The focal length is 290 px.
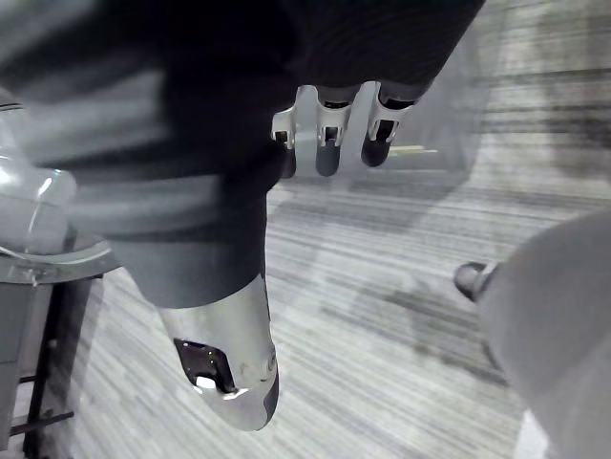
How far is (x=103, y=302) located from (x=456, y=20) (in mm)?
1546

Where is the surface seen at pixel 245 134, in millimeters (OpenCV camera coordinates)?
(-11, -23, 62)

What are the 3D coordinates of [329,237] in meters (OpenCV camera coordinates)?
(0.075, -0.006, 0.654)

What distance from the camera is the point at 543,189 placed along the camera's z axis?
445 millimetres

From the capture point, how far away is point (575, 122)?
42.9 cm

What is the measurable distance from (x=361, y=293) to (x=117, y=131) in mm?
586

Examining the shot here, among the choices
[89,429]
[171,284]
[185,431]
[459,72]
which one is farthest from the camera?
[89,429]

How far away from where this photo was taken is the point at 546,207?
44.1 cm

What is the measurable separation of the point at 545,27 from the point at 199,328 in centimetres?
68.3

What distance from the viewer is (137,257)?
0.224 ft

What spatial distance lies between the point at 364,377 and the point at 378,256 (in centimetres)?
24.2

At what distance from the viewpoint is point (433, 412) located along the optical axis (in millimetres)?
500

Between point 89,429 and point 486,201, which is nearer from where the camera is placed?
point 486,201

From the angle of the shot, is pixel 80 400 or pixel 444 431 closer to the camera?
pixel 444 431

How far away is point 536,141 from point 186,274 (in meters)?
0.584

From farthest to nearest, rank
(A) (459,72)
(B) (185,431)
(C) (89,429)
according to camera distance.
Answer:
1. (C) (89,429)
2. (B) (185,431)
3. (A) (459,72)

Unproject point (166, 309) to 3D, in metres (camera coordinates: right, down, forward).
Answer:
(-0.035, 0.019, 0.077)

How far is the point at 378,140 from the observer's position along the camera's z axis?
6.39 inches

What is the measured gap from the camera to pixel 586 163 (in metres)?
0.418

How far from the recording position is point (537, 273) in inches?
6.19

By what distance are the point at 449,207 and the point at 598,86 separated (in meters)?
0.264

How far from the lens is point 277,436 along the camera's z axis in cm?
68.2
